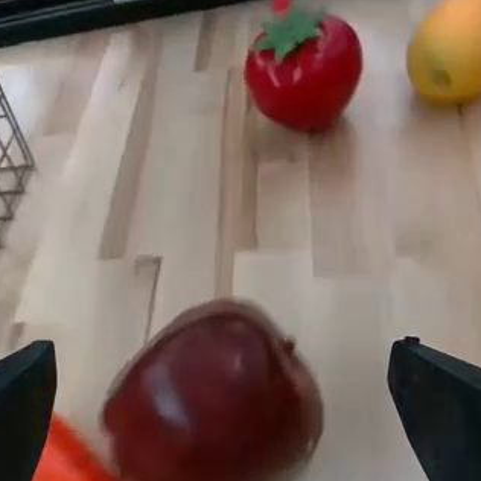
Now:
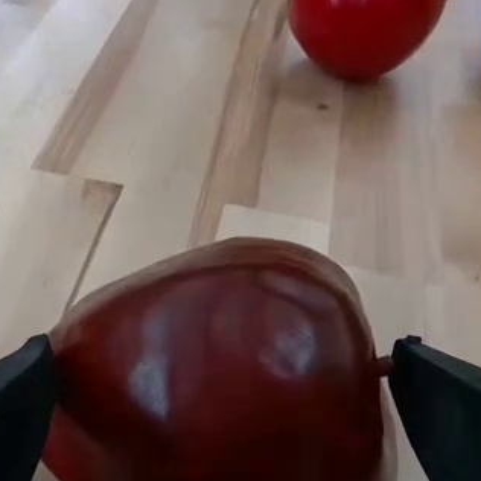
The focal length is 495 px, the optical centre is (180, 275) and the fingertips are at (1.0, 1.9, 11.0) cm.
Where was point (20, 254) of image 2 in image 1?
[104, 324]
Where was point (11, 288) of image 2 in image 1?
[104, 349]
